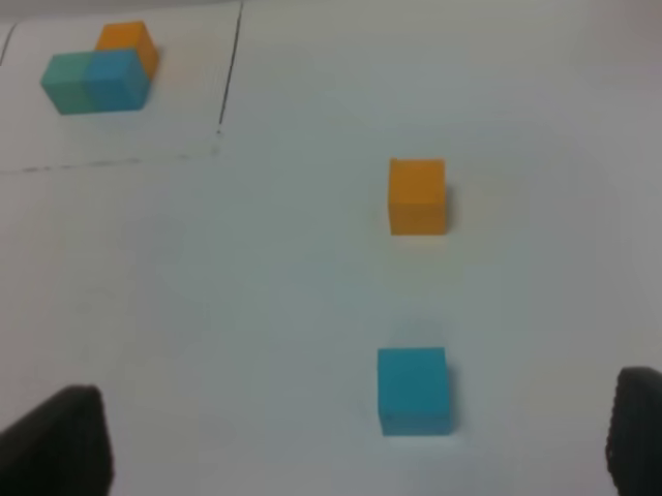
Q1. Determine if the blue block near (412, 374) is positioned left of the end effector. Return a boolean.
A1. false

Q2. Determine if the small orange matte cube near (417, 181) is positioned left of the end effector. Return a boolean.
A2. false

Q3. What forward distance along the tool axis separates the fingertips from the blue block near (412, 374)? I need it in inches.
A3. 7.2 inches

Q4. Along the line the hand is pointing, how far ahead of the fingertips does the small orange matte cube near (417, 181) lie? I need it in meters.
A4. 0.293 meters

